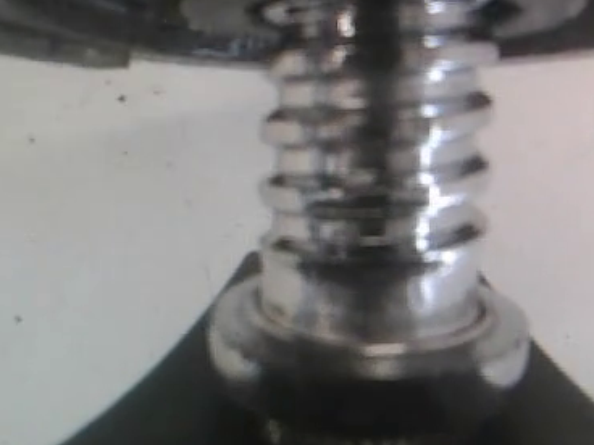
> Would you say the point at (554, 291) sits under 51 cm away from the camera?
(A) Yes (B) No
A
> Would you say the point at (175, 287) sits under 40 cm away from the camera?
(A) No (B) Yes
B
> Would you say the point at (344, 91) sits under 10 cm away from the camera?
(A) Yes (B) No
A
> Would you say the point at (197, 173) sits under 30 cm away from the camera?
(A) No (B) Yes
B
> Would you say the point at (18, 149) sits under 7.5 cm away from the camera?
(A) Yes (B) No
B
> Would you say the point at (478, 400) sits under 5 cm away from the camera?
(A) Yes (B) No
B
